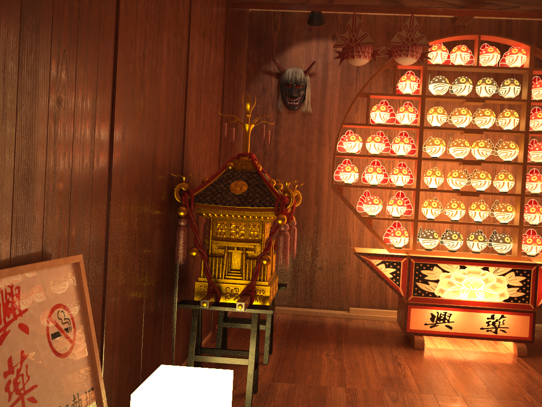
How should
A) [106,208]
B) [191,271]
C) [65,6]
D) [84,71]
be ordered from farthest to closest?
[191,271] > [106,208] > [84,71] > [65,6]

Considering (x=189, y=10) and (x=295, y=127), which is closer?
(x=189, y=10)

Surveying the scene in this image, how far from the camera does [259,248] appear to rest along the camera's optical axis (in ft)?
8.11

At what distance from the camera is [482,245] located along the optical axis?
3.29 metres

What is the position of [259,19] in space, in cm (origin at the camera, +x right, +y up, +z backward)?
(-9, 156, -410)

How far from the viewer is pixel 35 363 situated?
1.21 metres

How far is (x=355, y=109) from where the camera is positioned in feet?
13.2

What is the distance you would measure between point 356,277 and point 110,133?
2.78 m

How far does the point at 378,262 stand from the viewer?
3.27m

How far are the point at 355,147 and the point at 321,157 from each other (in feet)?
2.21

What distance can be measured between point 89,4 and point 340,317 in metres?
3.07

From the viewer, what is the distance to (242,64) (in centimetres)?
395

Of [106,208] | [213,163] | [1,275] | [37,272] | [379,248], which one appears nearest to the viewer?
[1,275]

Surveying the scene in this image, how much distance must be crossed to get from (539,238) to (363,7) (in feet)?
6.63

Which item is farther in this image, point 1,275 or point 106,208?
point 106,208

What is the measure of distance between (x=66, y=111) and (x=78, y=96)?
3.3 inches

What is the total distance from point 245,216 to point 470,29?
2752 millimetres

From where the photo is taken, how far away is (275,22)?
409cm

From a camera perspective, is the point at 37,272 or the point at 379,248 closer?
the point at 37,272

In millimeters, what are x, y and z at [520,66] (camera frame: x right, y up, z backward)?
(1800, 987, -3358)

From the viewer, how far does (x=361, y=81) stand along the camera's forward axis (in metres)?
4.00

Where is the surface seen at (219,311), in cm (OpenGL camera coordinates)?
(-30, -64, -289)

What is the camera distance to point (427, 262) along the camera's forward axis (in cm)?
322
